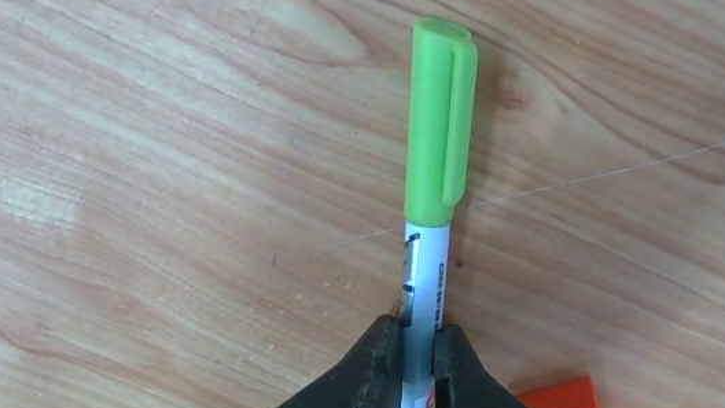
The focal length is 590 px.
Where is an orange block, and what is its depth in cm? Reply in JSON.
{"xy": [566, 400], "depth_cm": 14.9}
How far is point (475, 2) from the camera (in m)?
0.12
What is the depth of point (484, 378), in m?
0.10
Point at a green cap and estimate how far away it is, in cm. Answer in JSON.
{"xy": [437, 127], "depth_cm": 11.7}
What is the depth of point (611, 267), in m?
0.14
